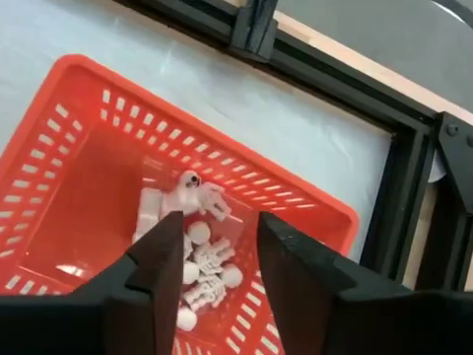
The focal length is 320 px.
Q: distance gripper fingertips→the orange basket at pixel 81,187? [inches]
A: 3.9 inches, roughly.
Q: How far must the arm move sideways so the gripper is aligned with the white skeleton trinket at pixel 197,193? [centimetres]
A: It comes to 1.1 centimetres to the left.
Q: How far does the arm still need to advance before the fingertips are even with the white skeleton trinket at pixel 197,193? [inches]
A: Around 2.6 inches forward.
